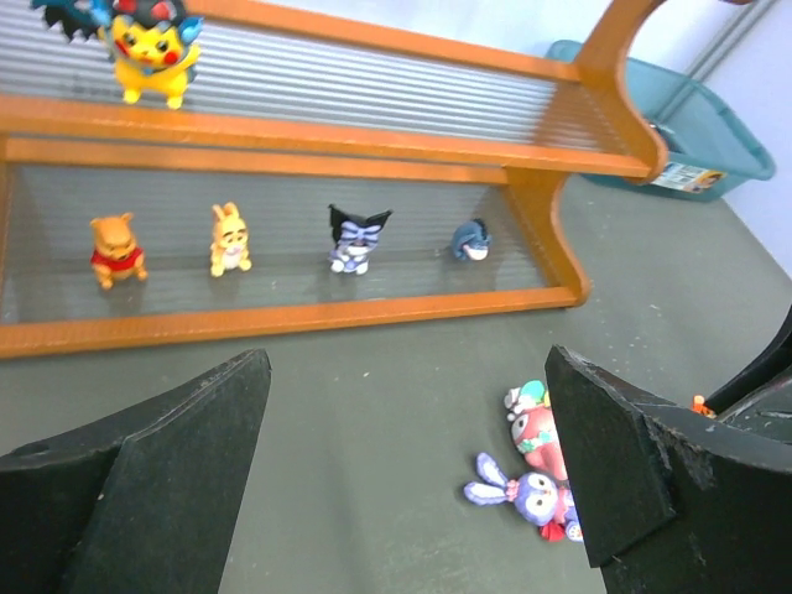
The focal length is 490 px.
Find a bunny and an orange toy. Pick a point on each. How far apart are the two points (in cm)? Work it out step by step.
Bunny: pixel (546, 504), depth ≈ 34.0 cm
Orange toy: pixel (116, 260), depth ≈ 31.8 cm
Gap in the image plane ≈ 33.8 cm
Depth gap = 34.0 - 31.8 = 2.2 cm
Straight-line distance = √(gap in the image plane² + depth gap²) = √(33.8² + 2.2²) = 33.9 cm
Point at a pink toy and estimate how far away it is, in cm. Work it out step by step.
Pixel: (535, 436)
Opposite edges: (523, 386), (543, 472)
Apparent size = √((543 - 523)² + (472 - 386)²) = 88 px
Actual size ≈ 6.5 cm
Depth = focal length · actual size / apparent size = 490 · 6.5 / 88 = 36.2 cm
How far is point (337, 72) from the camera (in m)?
0.34
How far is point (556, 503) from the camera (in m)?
0.34
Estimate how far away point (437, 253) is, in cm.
48.1
